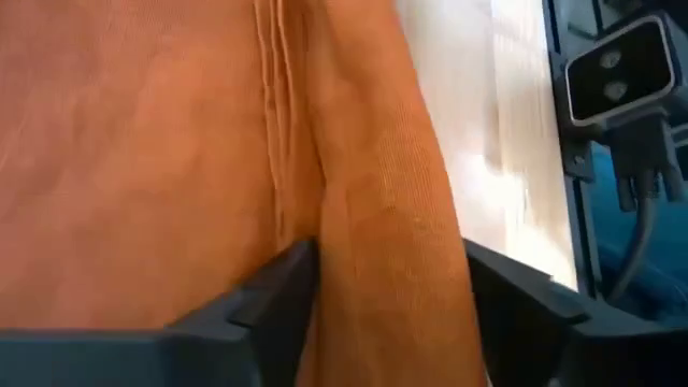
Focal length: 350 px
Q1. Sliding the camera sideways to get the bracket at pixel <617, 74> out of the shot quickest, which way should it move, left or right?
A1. left

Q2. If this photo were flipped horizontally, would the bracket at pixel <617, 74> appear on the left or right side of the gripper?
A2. left

